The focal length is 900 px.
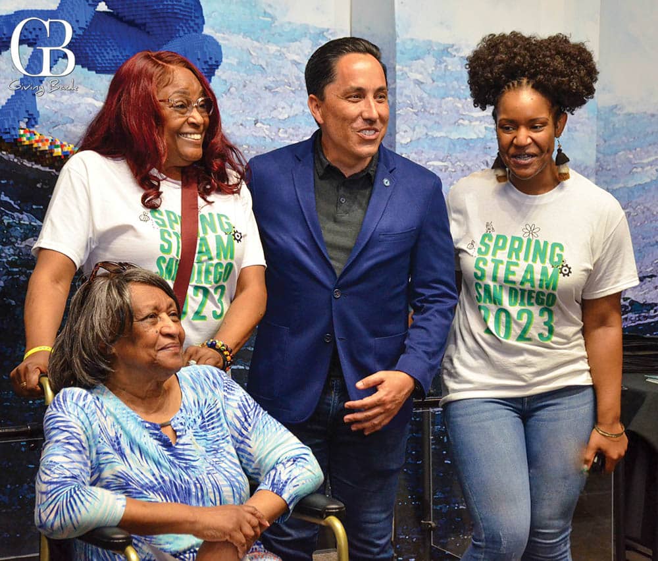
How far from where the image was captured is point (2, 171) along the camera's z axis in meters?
3.41

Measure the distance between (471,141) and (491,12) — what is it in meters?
0.60

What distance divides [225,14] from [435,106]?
101 centimetres

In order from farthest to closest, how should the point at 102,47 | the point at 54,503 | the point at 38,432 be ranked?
the point at 102,47, the point at 38,432, the point at 54,503

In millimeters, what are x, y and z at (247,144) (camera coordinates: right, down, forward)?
(-339, -563, 3750)

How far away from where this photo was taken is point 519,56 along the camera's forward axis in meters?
2.63

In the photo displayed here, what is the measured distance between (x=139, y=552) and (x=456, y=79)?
2684 mm

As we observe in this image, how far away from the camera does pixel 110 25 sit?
3.47 meters

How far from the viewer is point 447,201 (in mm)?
2902

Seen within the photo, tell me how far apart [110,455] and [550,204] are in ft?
4.66

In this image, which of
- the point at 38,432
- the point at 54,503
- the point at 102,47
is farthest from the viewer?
the point at 102,47

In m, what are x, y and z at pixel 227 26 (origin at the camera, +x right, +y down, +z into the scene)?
(-0.41, -1.03, 3.65)

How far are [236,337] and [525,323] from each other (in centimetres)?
82

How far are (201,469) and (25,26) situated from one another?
77.8 inches

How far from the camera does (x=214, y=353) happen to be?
2406 millimetres

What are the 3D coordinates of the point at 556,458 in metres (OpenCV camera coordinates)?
(0.64, 0.50, 2.53)

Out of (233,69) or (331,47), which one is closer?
(331,47)

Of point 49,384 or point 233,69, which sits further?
point 233,69

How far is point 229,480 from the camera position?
2.24 metres

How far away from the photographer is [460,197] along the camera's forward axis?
9.09ft

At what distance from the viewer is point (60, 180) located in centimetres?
247

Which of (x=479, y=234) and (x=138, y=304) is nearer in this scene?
(x=138, y=304)

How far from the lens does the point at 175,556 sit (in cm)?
212
